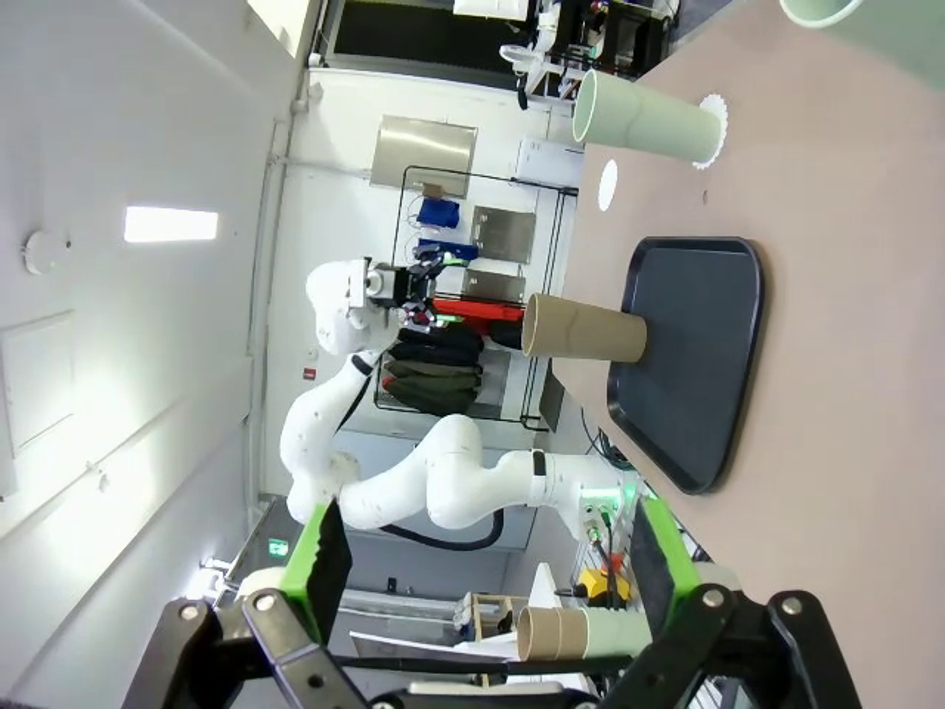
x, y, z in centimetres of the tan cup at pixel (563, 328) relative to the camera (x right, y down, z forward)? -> (10.9, -5.8, 66.9)
